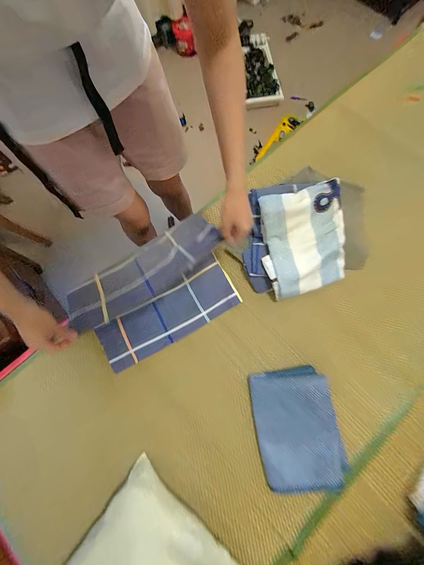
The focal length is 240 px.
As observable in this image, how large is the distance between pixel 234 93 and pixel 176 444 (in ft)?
2.35

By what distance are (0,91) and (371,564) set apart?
107.1 cm

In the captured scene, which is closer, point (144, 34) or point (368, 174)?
point (144, 34)

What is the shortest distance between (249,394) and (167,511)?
0.28 meters

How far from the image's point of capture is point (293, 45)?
5.097 feet

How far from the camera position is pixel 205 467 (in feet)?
1.80

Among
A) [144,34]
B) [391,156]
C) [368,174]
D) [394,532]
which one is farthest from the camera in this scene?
[368,174]

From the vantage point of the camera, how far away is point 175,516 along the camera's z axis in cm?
48.4

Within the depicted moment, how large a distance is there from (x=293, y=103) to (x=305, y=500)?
1704 mm

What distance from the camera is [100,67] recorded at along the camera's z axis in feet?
1.21

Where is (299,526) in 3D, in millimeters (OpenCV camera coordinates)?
(189, 525, 508)

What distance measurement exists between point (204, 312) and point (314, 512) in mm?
500

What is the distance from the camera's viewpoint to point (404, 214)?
3.675ft

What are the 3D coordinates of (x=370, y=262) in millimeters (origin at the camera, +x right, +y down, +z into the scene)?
(836, -108, 1246)

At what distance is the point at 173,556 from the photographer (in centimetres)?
44.2

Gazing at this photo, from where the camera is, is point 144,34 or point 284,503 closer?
point 144,34

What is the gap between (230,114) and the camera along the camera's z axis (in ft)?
1.25

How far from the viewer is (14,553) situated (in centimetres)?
49.9

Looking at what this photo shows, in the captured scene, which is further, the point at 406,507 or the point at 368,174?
the point at 368,174

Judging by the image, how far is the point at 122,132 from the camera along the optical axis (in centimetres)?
52.6

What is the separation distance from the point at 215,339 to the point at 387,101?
152.4cm

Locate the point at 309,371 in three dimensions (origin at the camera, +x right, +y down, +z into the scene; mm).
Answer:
(235, 214, 571)

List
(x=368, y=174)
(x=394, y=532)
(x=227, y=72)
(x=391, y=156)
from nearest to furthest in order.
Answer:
(x=227, y=72)
(x=394, y=532)
(x=391, y=156)
(x=368, y=174)
